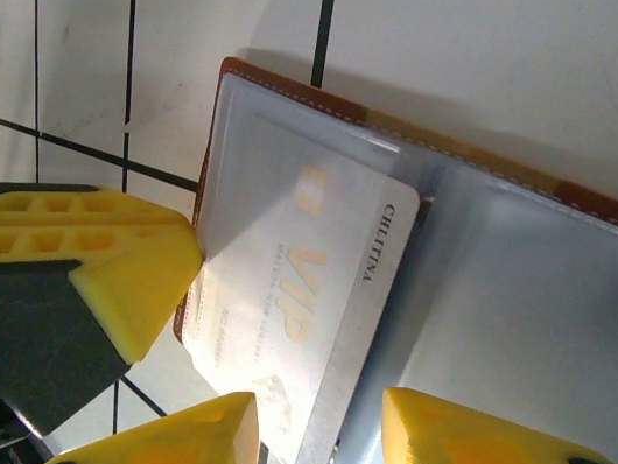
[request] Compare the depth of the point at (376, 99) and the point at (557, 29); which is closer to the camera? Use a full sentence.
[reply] For the point at (376, 99) versus the point at (557, 29), closer to the camera is the point at (557, 29).
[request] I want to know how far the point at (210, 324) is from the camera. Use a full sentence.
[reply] From the lens, the point at (210, 324) is about 14.9 cm away.
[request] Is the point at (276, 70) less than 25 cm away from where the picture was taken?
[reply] yes
